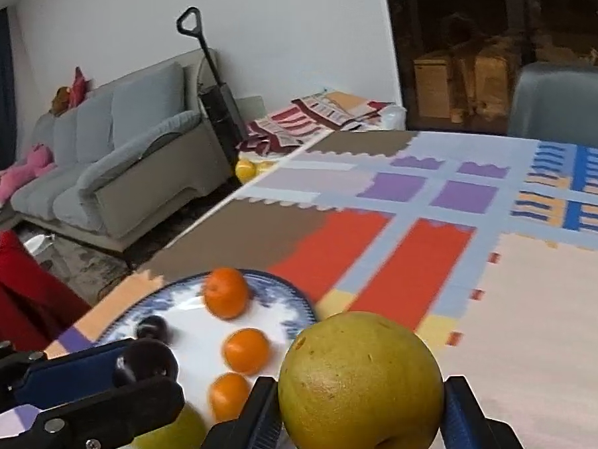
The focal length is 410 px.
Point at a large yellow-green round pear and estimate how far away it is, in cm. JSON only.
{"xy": [362, 392], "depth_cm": 10.0}
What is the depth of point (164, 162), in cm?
175.9
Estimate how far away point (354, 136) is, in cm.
64.2
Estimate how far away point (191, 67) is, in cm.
183.1
